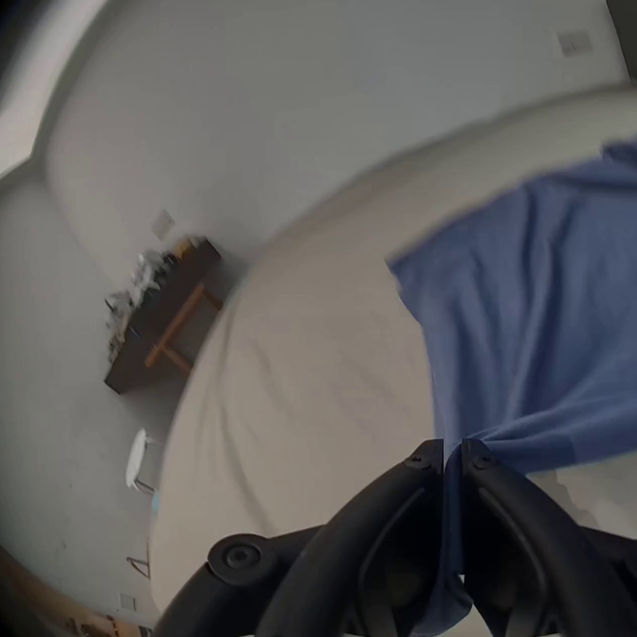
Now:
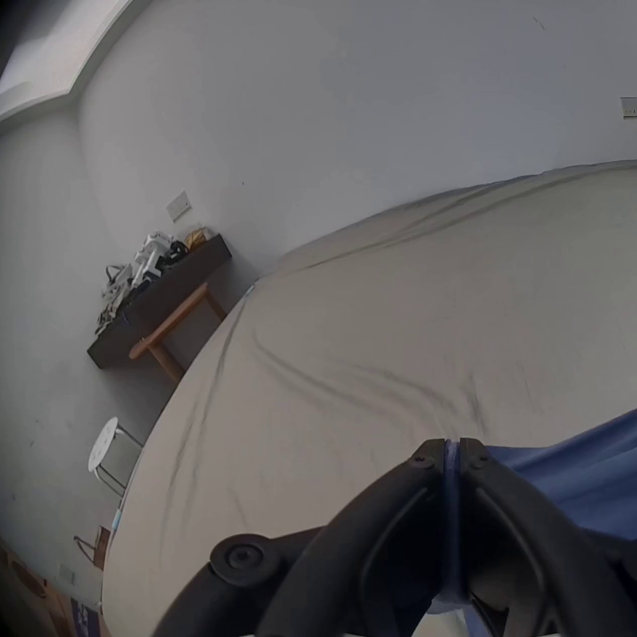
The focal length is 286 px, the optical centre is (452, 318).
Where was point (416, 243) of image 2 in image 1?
[379, 198]
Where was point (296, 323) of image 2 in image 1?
[285, 286]
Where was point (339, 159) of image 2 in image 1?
[301, 143]
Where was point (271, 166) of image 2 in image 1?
[240, 163]
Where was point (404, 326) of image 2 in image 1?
[370, 259]
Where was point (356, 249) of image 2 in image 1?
[329, 217]
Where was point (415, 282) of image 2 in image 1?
[378, 227]
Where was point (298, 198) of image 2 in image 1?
[270, 186]
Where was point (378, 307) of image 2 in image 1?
[349, 252]
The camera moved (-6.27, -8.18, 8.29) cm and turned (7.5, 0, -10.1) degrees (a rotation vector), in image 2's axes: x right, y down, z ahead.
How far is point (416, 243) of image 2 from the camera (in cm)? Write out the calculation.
In image 1: (379, 198)
Lens distortion: too large to triangulate
Depth by eye: about 73.9 cm
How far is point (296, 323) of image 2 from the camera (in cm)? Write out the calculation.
In image 1: (285, 286)
Lens distortion: too large to triangulate
Depth by eye: about 57.0 cm
